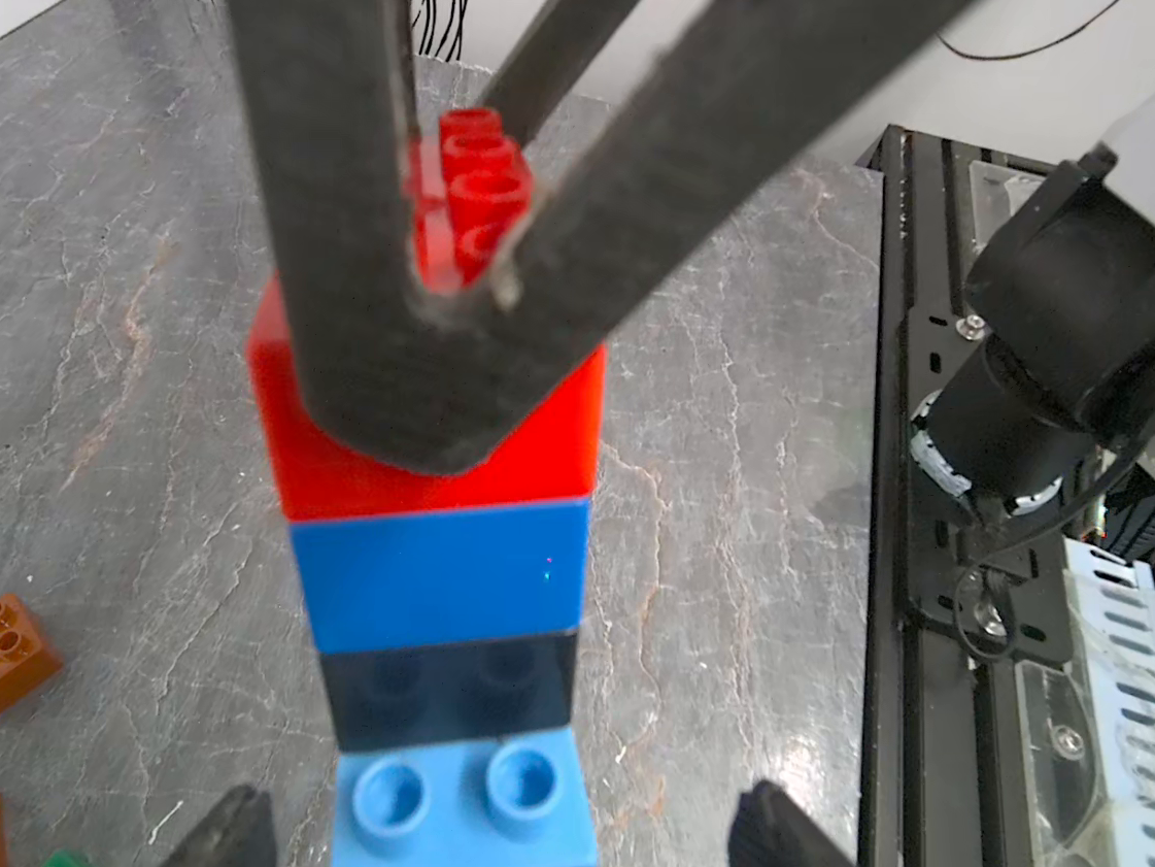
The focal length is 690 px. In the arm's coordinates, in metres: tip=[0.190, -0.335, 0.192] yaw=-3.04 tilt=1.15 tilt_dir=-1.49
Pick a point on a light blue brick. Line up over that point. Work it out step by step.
Light blue brick: pixel (457, 855)
Spot straight below the gripper: (498, 813)
Gap right in the picture ≈ -0.006 m
Gap up in the picture ≈ -0.006 m
Picture right, in the arm's axes = (cos(yaw), sin(yaw)) = (cos(-3.04), sin(-3.04)) = (-0.995, -0.101)
Picture up, in the arm's axes = (-sin(yaw), cos(yaw)) = (0.101, -0.995)
Move = gap right · picture right + gap up · picture up = -0.006 · (-0.995, -0.101) + (-0.006) · (0.101, -0.995) = (0.005, 0.007) m
Target = tip + move = (0.190, -0.335) + (0.005, 0.007) = (0.195, -0.328) m
Length of the move = √(0.005² + 0.007²) = 0.009 m
Lined up already (within 0.02 m)? 0.009 < 0.02, so yes
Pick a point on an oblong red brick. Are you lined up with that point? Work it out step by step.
Oblong red brick: pixel (548, 448)
Spot straight below the gripper: (498, 813)
Gap right in the picture ≈ 0.002 m
Gap up in the picture ≈ 0.019 m
Picture right, in the arm's axes = (cos(yaw), sin(yaw)) = (cos(-3.04), sin(-3.04)) = (-0.995, -0.101)
Picture up, in the arm's axes = (-sin(yaw), cos(yaw)) = (0.101, -0.995)
Move = gap right · picture right + gap up · picture up = 0.002 · (-0.995, -0.101) + 0.019 · (0.101, -0.995) = (0.000, -0.019) m
Target = tip + move = (0.190, -0.335) + (0.000, -0.019) = (0.190, -0.354) m
Length of the move = √(0.000² + (-0.019)²) = 0.019 m
Lined up (within 0.02 m)? 0.019 < 0.02, so yes
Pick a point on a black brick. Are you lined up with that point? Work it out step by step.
Black brick: pixel (448, 688)
Spot straight below the gripper: (498, 813)
Gap right in the picture ≈ -0.007 m
Gap up in the picture ≈ 0.009 m
Picture right, in the arm's axes = (cos(yaw), sin(yaw)) = (cos(-3.04), sin(-3.04)) = (-0.995, -0.101)
Picture up, in the arm's axes = (-sin(yaw), cos(yaw)) = (0.101, -0.995)
Move = gap right · picture right + gap up · picture up = -0.007 · (-0.995, -0.101) + 0.009 · (0.101, -0.995) = (0.008, -0.008) m
Target = tip + move = (0.190, -0.335) + (0.008, -0.008) = (0.198, -0.343) m
Length of the move = √(0.008² + (-0.008)²) = 0.011 m
Lined up (within 0.02 m)? 0.011 < 0.02, so yes
